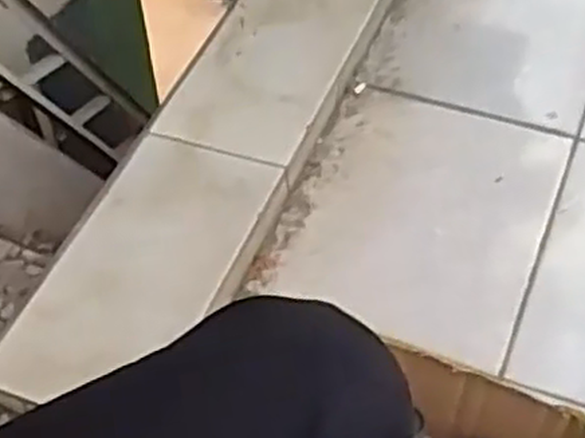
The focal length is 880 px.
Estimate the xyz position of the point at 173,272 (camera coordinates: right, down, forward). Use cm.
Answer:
(-14.0, 6.3, 103.7)

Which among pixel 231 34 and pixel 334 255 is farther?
pixel 231 34

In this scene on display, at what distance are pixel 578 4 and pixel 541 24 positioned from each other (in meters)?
0.081

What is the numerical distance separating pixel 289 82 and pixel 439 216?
27.2cm

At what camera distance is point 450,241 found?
1.105 meters

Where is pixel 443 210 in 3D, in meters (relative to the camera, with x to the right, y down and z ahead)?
(0.194, -0.010, 1.136)

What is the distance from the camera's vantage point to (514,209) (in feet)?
3.686

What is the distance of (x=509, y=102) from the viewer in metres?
1.279

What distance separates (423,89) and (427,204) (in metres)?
0.248

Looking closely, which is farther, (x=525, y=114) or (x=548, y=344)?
(x=525, y=114)

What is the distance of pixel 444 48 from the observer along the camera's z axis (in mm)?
1361

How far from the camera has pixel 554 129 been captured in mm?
1235

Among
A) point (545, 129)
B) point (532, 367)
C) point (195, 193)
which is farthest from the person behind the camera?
point (545, 129)

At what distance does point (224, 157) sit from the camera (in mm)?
1151

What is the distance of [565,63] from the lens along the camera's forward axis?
51.68 inches

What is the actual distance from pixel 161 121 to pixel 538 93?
0.540m

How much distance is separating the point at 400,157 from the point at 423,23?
312 millimetres

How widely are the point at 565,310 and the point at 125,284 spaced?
1.698 feet

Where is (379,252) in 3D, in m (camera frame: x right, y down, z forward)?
(0.109, 0.042, 1.107)

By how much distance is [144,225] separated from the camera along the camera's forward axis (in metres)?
1.065

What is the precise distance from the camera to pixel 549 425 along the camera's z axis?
0.851m

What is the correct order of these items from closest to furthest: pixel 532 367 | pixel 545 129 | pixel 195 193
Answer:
pixel 532 367 → pixel 195 193 → pixel 545 129
